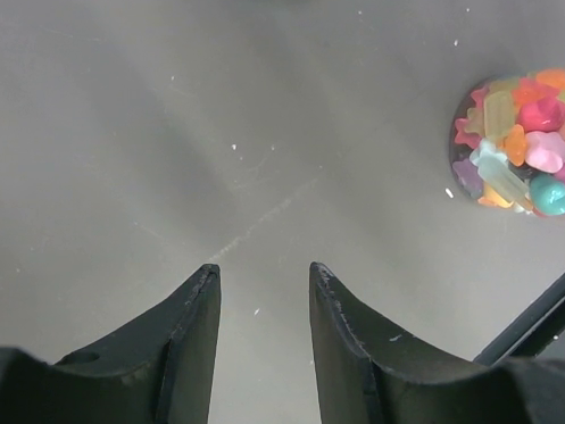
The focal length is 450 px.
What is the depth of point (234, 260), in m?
0.24
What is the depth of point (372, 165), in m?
0.26
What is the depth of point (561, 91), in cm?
22.2
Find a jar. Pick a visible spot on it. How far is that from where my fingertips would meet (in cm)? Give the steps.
Where the fingertips would meet: at (263, 275), depth ≈ 14.9 cm
Jar: at (533, 148), depth ≈ 22.4 cm
Forward = object depth - fingertip depth = 22.4 - 14.9 = 7.5 cm
Right of the fingertips ≈ 13.8 cm
Down from the fingertips ≈ -5.4 cm
Straight-line distance = sqrt(forward^2 + right^2 + down^2) = sqrt(7.5^2 + 13.8^2 + (-5.4)^2) = 16.6 cm
